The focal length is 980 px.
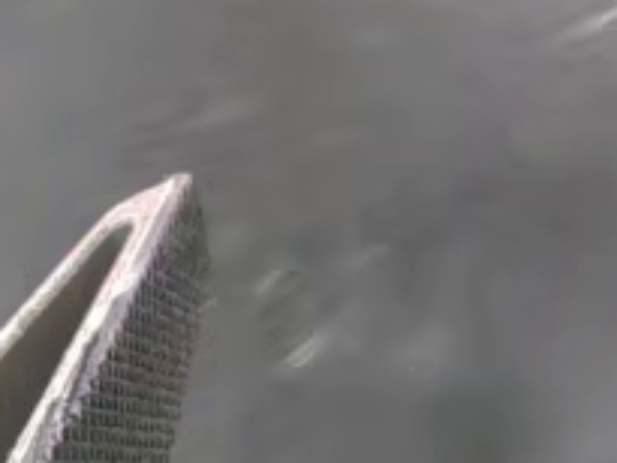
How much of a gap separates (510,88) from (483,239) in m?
0.041

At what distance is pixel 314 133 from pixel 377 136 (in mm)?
15

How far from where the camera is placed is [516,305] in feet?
0.751

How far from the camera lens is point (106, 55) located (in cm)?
24.9

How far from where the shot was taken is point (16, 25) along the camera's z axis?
25.1 cm

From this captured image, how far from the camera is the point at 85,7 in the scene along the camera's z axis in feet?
0.828

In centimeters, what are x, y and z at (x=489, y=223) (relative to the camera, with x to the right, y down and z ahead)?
(4.5, -0.2, 23.5)

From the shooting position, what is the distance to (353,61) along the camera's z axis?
24.8 cm

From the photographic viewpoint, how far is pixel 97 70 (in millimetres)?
247

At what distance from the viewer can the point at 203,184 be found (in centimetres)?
23.9

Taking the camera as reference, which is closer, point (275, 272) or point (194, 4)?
point (275, 272)

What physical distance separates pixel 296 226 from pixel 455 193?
39 mm

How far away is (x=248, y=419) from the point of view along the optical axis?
222mm

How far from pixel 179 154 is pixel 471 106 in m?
0.072

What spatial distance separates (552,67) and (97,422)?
0.182 m

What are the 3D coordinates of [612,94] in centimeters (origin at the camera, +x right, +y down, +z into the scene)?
(7.9, -3.6, 24.5)

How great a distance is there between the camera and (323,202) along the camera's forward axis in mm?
237

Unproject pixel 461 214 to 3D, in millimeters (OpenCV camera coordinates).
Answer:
(38, -4, 236)
